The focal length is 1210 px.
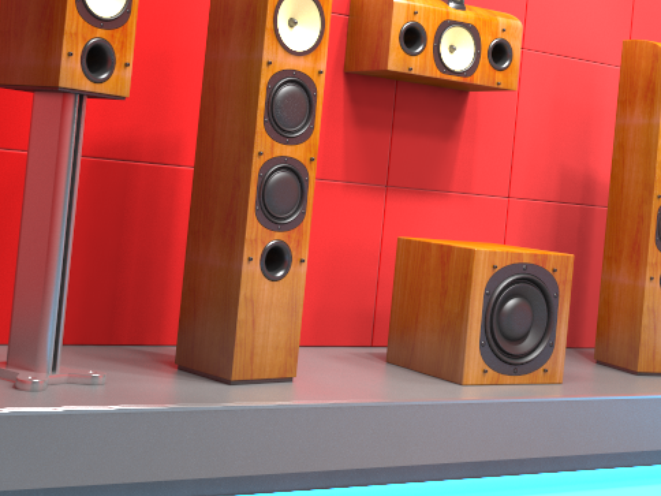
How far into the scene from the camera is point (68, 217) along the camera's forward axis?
2.69 metres

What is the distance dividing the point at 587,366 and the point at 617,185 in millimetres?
581

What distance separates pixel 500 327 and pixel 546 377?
22 centimetres

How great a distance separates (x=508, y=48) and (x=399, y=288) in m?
0.83

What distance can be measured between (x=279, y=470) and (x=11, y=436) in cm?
61

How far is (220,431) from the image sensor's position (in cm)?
261

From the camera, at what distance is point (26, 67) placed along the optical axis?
8.60 ft

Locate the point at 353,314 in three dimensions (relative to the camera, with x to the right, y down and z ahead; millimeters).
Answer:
(69, 203, 3730)

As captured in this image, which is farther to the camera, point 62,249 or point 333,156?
point 333,156

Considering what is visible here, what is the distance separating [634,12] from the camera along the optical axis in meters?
4.26

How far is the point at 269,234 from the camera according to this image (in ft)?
9.52

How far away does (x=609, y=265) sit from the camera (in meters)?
3.85

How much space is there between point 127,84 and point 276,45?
0.37 metres

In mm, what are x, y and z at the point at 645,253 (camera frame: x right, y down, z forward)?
(960, 16, 3689)

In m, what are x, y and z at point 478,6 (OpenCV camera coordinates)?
(0.48, -0.78, 3.88)

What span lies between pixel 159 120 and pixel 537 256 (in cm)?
110

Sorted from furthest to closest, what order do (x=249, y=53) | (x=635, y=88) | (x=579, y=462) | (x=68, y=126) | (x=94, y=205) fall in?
1. (x=635, y=88)
2. (x=579, y=462)
3. (x=94, y=205)
4. (x=249, y=53)
5. (x=68, y=126)

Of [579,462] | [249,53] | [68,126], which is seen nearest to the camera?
[68,126]

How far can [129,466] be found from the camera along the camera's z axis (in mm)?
2507

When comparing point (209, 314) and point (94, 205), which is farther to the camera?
point (94, 205)

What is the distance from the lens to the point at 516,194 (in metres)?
4.04

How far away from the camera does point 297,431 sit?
272cm

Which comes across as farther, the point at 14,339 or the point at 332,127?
the point at 332,127
